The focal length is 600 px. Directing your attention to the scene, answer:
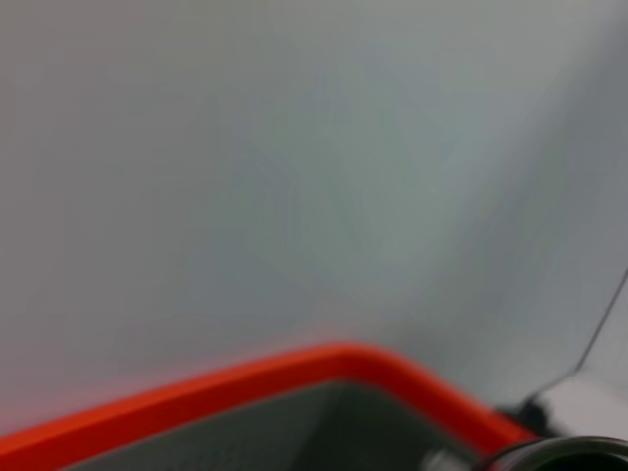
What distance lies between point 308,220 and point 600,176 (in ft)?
1.204

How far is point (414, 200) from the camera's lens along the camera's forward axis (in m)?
0.380

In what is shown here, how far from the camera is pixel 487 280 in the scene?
50.5 cm

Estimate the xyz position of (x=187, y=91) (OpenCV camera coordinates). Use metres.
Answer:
(-0.048, -0.059, 0.240)

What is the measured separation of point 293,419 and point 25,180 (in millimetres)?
234

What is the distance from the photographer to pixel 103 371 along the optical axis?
0.280m

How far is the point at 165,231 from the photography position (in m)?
0.265

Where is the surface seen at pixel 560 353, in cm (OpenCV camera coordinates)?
(31.7, 14.3, 75.6)

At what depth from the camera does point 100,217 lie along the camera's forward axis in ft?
0.791

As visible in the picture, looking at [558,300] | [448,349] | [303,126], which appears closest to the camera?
[303,126]

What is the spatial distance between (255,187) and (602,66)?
32.5 centimetres

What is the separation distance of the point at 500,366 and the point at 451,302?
18.5cm

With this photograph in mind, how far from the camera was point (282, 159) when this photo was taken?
0.290 m

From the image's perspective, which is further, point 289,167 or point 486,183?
point 486,183

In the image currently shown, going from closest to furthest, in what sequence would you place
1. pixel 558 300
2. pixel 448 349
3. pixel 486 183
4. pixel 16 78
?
1. pixel 16 78
2. pixel 486 183
3. pixel 448 349
4. pixel 558 300

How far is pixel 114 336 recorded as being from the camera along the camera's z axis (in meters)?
0.274

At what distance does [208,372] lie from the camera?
12.91 inches

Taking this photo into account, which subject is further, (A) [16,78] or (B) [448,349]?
(B) [448,349]

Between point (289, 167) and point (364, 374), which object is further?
point (364, 374)

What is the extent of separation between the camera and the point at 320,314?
14.60 inches

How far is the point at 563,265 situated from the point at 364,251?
331mm

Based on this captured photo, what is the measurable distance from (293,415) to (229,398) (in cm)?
6.3

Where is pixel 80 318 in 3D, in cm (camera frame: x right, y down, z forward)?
(-9.7, 3.4, 25.8)
